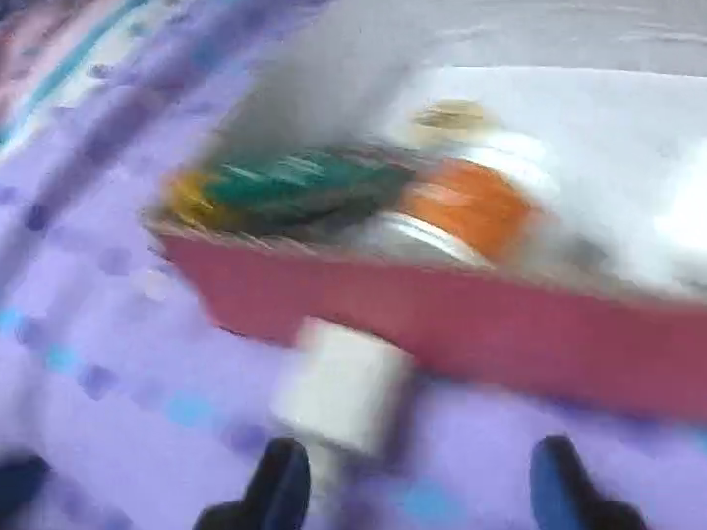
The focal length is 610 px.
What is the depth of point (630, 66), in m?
0.235
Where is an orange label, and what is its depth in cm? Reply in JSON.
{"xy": [466, 201], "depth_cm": 14.4}
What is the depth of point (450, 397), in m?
0.157
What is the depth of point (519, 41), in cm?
24.8
